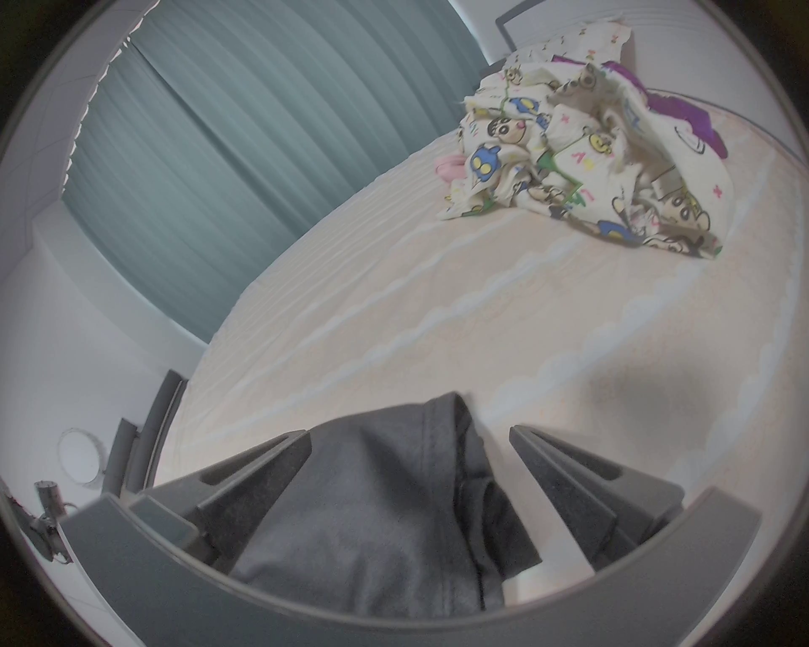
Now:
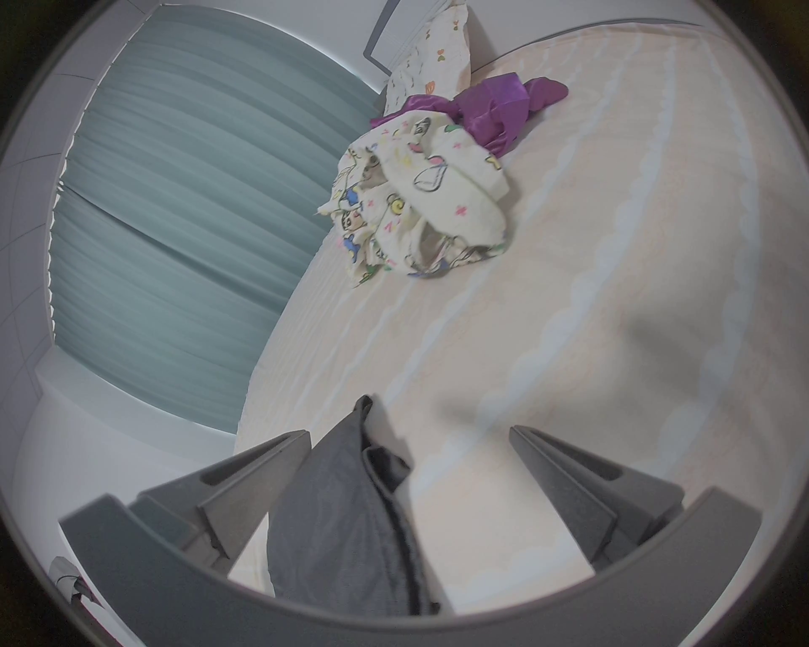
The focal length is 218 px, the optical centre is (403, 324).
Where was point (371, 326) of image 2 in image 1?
[493, 268]
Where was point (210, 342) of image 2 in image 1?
[215, 242]
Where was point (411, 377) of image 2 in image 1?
[603, 363]
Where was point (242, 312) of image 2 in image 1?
[259, 222]
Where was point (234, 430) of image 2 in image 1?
[207, 339]
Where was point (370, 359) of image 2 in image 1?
[496, 313]
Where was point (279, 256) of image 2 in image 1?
[321, 179]
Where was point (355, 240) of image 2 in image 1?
[500, 155]
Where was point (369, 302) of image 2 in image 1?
[484, 239]
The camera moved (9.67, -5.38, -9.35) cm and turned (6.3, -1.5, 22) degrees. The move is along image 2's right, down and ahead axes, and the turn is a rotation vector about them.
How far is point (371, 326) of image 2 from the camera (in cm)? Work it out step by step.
Same point in image 1: (493, 268)
Lens distortion: small
Corrected for the turn = (493, 268) rotated by (-6.3, 1.5, -22) degrees = (474, 262)
Shift in x = 474 - 371 = 103 px
Pixels from centre = 474 - 403 = 71 px
Depth = (focal length × move right - pixels from centre × move ahead) / shift = (218 × 9.67 - 71 × (-9.35)) / 103 = (2108.06 - (-663.85)) / 103 = 2771.91 / 103 = 26.9 cm
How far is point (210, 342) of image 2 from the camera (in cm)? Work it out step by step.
Same point in image 1: (215, 242)
Lens distortion: too large to triangulate
Depth ≈ 139.4 cm
